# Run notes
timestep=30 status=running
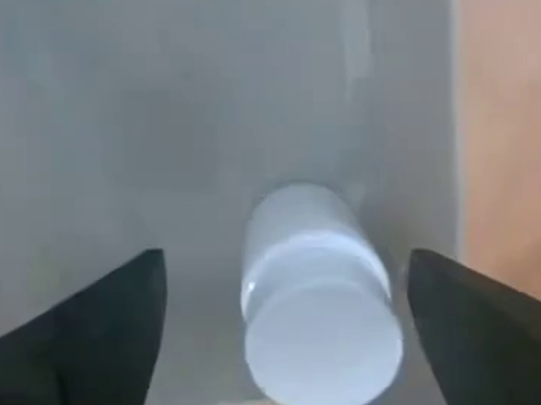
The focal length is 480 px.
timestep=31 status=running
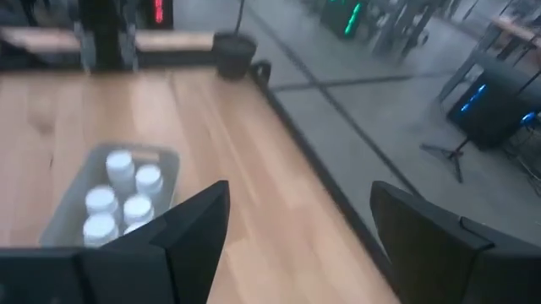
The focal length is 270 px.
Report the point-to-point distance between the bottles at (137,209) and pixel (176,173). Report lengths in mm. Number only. 119
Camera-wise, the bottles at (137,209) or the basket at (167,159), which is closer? bottles
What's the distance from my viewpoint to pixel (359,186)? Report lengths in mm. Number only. 1807
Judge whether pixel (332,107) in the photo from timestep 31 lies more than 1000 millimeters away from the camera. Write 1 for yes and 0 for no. 1
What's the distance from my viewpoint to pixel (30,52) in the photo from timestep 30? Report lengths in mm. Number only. 167
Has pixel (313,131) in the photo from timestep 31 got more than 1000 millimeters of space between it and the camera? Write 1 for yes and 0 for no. 1
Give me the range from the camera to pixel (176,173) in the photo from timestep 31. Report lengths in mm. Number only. 498
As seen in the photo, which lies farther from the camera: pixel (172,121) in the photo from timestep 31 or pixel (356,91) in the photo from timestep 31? pixel (356,91) in the photo from timestep 31
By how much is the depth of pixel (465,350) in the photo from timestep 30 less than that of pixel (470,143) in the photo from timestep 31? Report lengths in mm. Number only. 2389
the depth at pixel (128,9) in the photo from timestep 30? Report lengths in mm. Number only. 163
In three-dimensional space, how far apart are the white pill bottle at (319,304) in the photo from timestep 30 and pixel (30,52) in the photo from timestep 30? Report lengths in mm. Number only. 135
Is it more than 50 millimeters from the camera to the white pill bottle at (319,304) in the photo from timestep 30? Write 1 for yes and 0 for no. 1
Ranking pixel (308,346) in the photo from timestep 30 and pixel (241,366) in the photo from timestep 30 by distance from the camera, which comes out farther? pixel (241,366) in the photo from timestep 30
